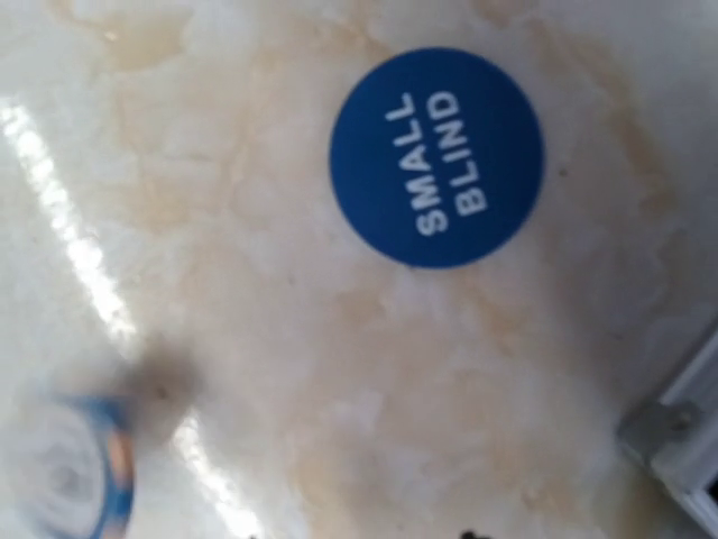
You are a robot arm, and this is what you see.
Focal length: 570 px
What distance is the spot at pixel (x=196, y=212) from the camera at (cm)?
Roughly 12cm.

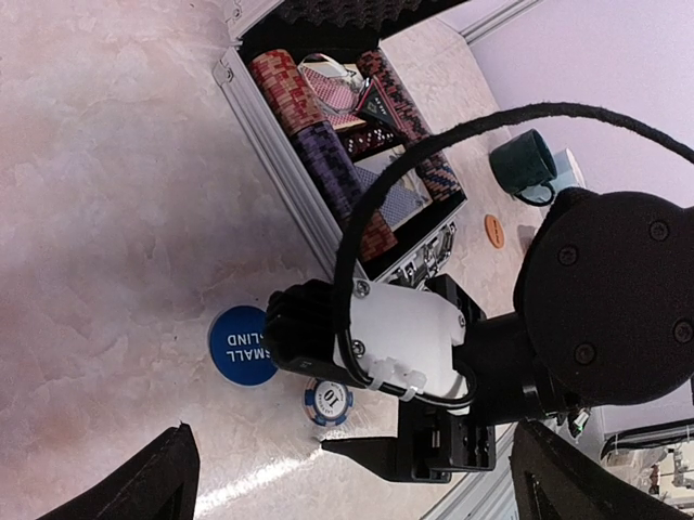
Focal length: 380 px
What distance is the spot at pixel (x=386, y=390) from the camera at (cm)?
Roughly 14cm.

